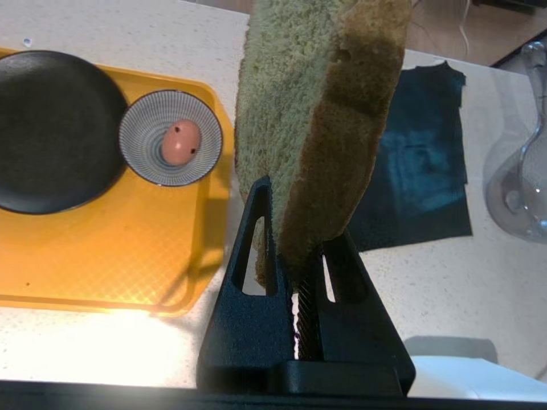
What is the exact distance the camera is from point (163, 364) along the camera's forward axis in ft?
1.357

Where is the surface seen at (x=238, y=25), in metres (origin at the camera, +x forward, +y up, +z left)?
(0.478, 0.234, 0.046)

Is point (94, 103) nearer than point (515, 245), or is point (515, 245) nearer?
point (94, 103)

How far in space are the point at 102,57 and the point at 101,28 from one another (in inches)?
1.47

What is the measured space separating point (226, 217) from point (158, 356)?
0.580 feet

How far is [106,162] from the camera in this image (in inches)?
16.12

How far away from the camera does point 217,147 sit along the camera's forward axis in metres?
0.398

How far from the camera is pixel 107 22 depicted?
1.425 feet

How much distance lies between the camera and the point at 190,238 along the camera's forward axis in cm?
43.5

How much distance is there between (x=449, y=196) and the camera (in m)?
0.527

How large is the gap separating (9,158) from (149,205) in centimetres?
15.8

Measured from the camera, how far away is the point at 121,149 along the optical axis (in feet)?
1.250

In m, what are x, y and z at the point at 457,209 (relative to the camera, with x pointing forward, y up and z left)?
(0.528, -0.006, -0.256)

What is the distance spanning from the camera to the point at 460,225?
526mm

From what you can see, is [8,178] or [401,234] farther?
[401,234]

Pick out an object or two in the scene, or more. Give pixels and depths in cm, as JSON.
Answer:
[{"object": "yellow tray", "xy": [57, 273], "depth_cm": 39.9}]

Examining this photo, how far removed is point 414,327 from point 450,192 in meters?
0.191
